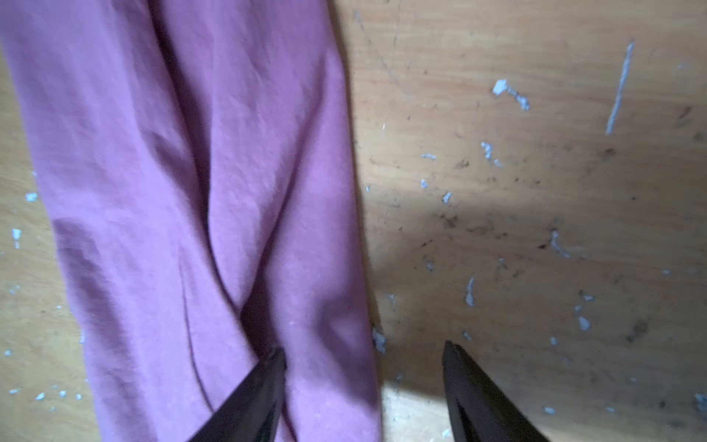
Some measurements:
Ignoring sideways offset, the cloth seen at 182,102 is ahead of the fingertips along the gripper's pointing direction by 6.1 cm.
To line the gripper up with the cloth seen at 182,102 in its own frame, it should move 8.0 cm to the left and 8.2 cm up.
